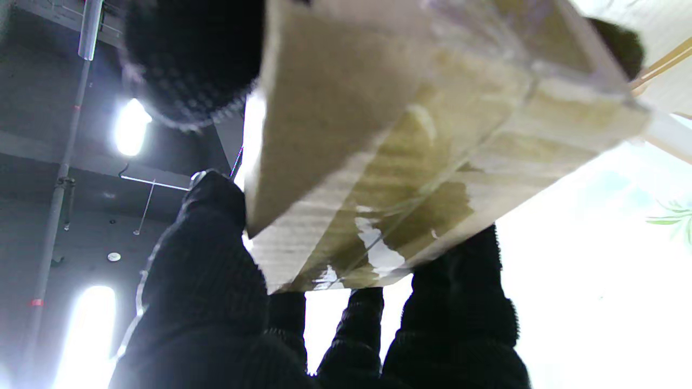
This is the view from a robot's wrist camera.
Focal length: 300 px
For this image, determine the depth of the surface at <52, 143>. about 252.7 centimetres
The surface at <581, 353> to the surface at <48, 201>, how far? about 355.9 centimetres
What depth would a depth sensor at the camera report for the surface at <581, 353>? about 45.2 centimetres
